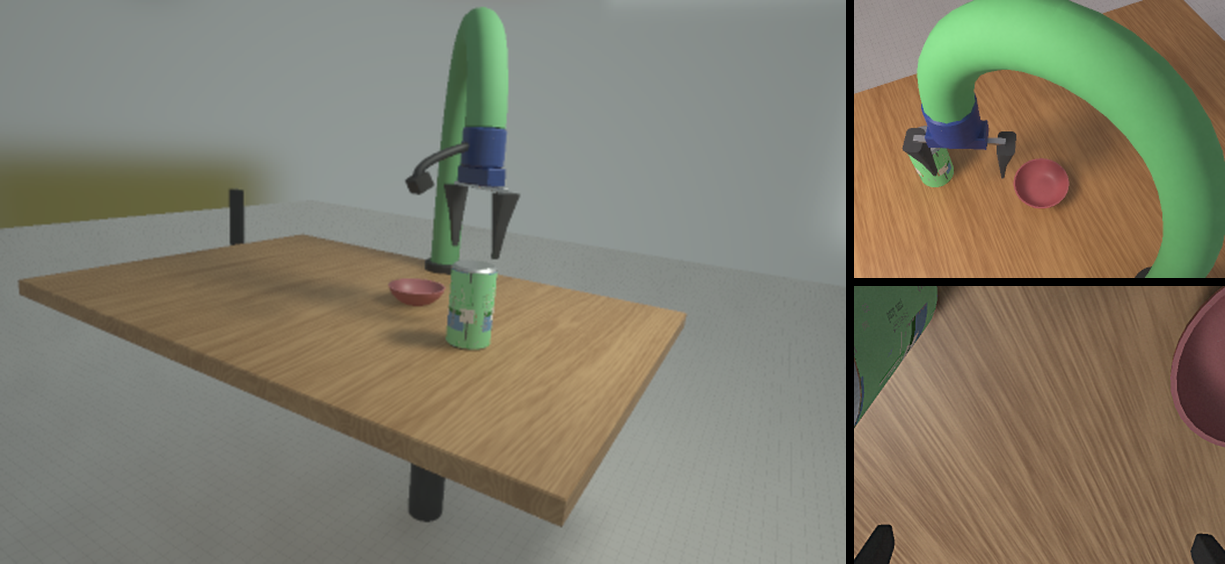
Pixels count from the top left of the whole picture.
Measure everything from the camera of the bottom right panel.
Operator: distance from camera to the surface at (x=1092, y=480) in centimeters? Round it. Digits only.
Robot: 28
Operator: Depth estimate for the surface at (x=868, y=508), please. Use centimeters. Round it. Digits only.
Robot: 29
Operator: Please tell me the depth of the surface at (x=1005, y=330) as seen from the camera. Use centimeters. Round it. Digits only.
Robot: 22
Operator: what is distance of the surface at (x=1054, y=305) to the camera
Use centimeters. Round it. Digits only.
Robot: 22
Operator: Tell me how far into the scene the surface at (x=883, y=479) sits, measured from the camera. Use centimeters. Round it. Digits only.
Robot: 28
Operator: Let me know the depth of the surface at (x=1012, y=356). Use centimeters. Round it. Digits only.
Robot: 23
